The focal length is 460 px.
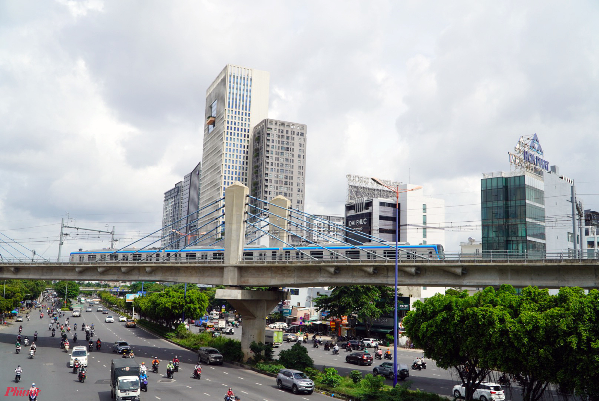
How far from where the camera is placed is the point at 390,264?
122 feet

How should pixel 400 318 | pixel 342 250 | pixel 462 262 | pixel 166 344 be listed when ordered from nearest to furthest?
pixel 462 262
pixel 342 250
pixel 166 344
pixel 400 318

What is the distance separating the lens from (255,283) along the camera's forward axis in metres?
44.5

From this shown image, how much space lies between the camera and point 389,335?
69.8 metres

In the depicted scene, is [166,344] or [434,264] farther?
[166,344]

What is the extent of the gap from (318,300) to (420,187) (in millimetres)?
44825

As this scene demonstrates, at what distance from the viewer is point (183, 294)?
240 feet

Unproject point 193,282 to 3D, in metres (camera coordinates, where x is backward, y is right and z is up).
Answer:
(-48.06, -11.11, -8.62)

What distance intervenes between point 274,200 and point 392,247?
17786 mm

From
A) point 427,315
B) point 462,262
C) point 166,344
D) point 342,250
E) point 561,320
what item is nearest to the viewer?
point 561,320

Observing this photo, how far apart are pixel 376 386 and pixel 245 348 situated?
1868 cm

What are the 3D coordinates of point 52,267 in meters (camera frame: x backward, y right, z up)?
(-55.72, -30.11, -8.19)

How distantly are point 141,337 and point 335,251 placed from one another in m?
43.9

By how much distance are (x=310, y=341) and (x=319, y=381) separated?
41377mm

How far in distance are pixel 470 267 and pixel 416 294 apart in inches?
1730

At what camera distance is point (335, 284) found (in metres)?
41.3

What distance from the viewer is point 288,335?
74625mm

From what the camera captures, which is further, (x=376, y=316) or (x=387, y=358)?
(x=376, y=316)

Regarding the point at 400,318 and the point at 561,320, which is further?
the point at 400,318

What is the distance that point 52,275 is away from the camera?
182 ft

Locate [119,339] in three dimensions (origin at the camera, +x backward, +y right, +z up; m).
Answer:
(-65.81, -25.87, -19.90)

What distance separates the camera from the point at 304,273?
41938 mm

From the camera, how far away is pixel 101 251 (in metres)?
64.3
